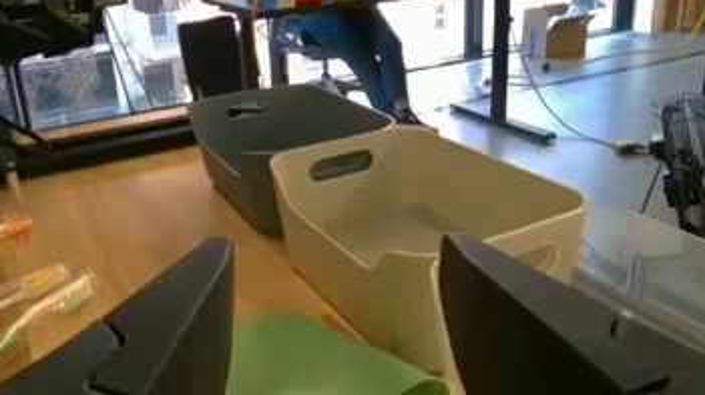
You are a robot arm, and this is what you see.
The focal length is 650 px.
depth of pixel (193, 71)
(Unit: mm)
3446 mm
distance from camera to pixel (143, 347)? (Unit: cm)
6.6 cm
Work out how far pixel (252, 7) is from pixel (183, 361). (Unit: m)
2.469 m
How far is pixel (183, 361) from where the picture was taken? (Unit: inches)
2.8 in
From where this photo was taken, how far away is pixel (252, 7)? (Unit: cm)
239.8 cm
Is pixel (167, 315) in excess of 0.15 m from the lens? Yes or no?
no
